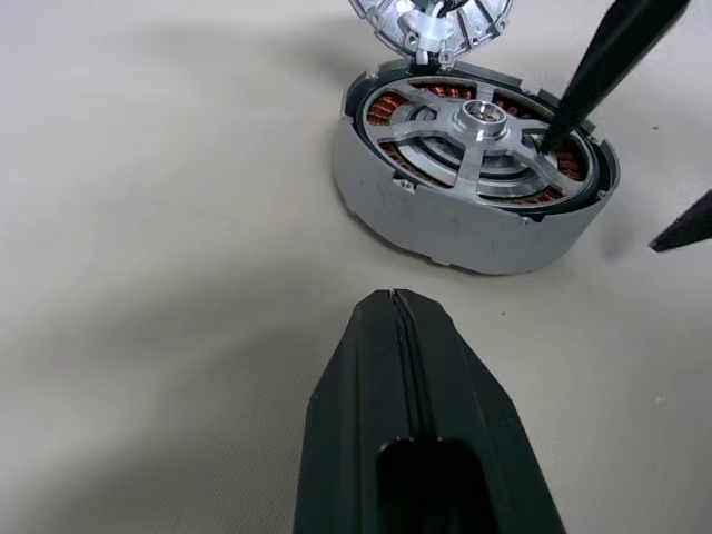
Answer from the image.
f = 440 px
(1) Please tell me the depth of the spoked rotor located at (x=478, y=132) as seen from the camera. In centimeters, please. Roughly is fine.
Solution: 15
(2) Estimate the true distance between the spoked rotor located at (x=478, y=132) and the motor housing located at (x=445, y=223). In centimeters, please. Roughly is fine.
Solution: 4
(3) which one closer to camera, the surface at (x=388, y=355) or the motor housing located at (x=445, y=223)?
Solution: surface at (x=388, y=355)
(4) Need depth of the surface at (x=426, y=176) from the camera. In centimeters, please. Roughly is fine.
Solution: 13
